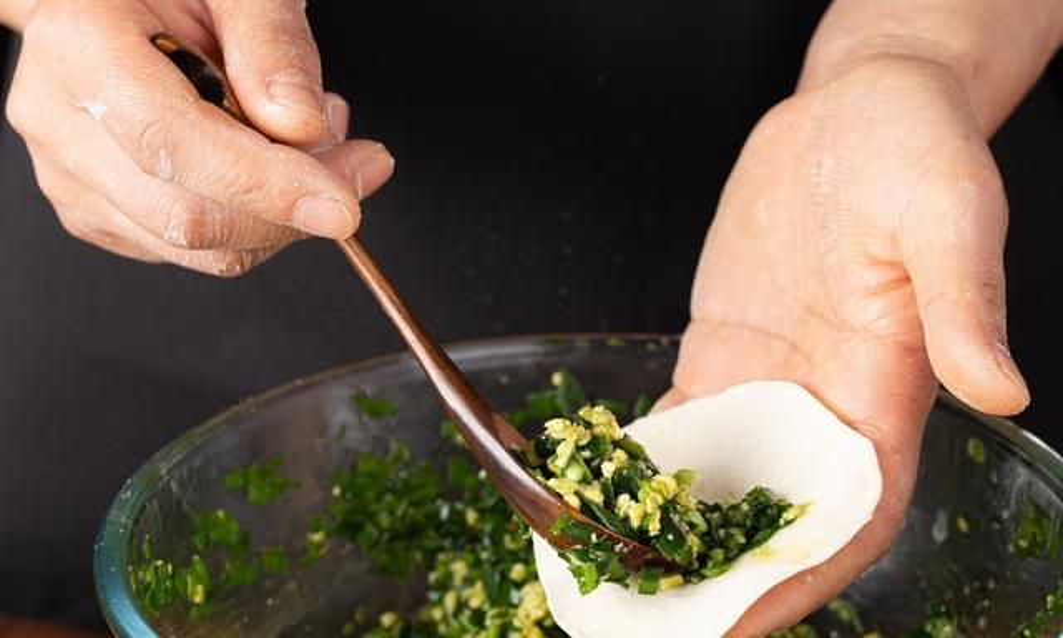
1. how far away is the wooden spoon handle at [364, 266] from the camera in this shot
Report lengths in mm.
Approx. 590 millimetres
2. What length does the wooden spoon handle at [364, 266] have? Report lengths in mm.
Approx. 139 millimetres
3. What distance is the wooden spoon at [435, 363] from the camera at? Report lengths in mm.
Approx. 601 millimetres
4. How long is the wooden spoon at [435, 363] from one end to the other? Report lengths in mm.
Approx. 183 millimetres
